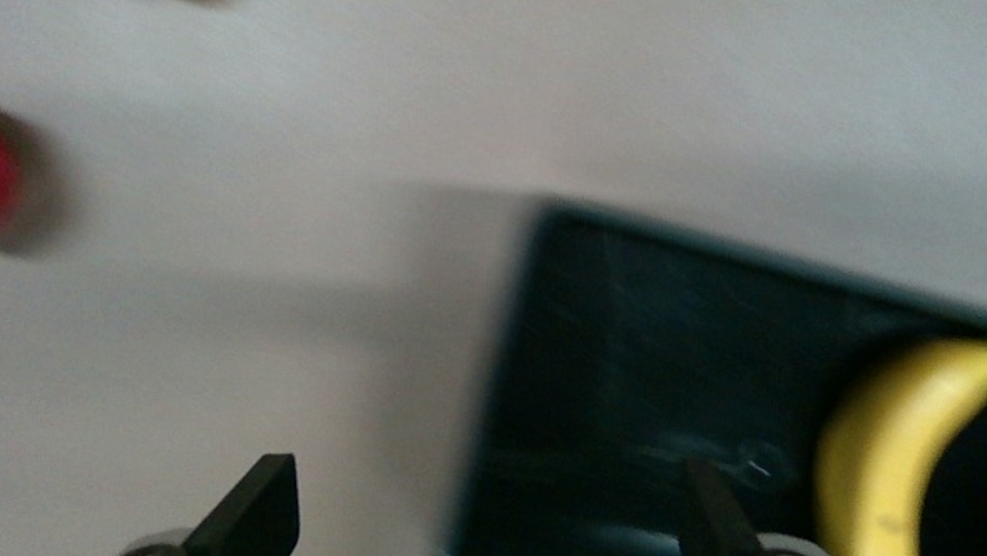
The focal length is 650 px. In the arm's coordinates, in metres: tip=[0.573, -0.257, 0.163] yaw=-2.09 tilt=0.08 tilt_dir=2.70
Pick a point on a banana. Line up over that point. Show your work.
Banana: pixel (885, 439)
Going straight down, the gripper lands at: (506, 312)
Offset right in the image: about 0.178 m
Offset up in the image: about -0.055 m
Image right, in the arm's axes = (cos(yaw), sin(yaw)) = (cos(-2.09), sin(-2.09)) = (-0.496, -0.868)
Image up, in the arm's axes = (-sin(yaw), cos(yaw)) = (0.868, -0.496)
Move = offset right * image right + offset up * image up = 0.178 * (-0.496, -0.868) + (-0.055) * (0.868, -0.496) = (-0.136, -0.127) m
Goal = tip + move = (0.573, -0.257) + (-0.136, -0.127) = (0.437, -0.384) m
Distance to move = sqrt((-0.136)^2 + (-0.127)^2) = 0.186 m
Already lined up (within 0.02 m)? 0.186 >= 0.02, so no
